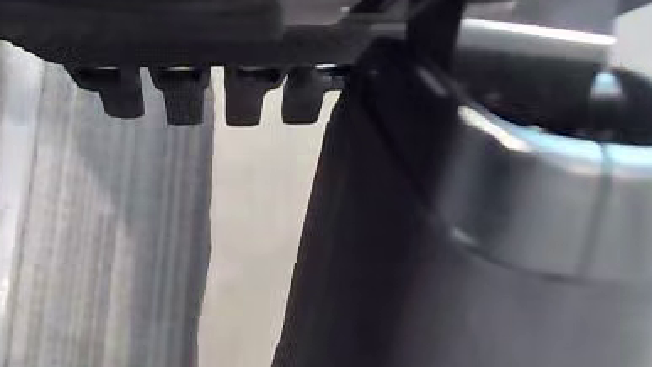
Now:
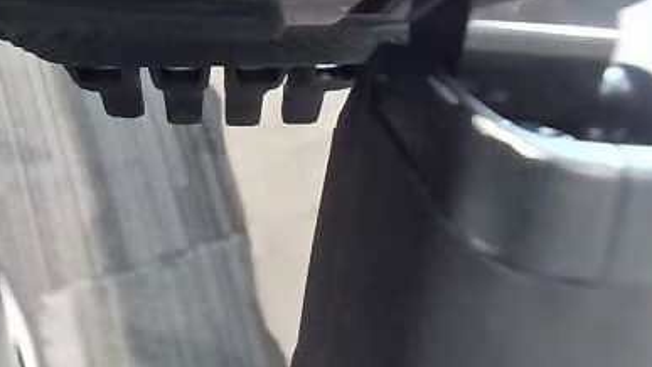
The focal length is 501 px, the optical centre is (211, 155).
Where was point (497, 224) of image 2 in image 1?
moved
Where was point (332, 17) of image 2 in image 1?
on the gripper
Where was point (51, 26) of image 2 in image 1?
on the gripper
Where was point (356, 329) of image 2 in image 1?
on the gripper
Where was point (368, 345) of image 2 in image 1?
on the gripper
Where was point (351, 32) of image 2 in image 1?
on the gripper
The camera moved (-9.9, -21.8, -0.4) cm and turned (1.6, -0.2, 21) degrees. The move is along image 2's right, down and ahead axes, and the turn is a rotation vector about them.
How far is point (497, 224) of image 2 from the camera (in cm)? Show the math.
Match in image 1: it moved, so can't triangulate
Depth by eye ≈ 4.7 cm
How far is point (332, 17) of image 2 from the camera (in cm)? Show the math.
Match in image 1: it moves with the camera, so can't triangulate
Depth by eye ≈ 6.2 cm
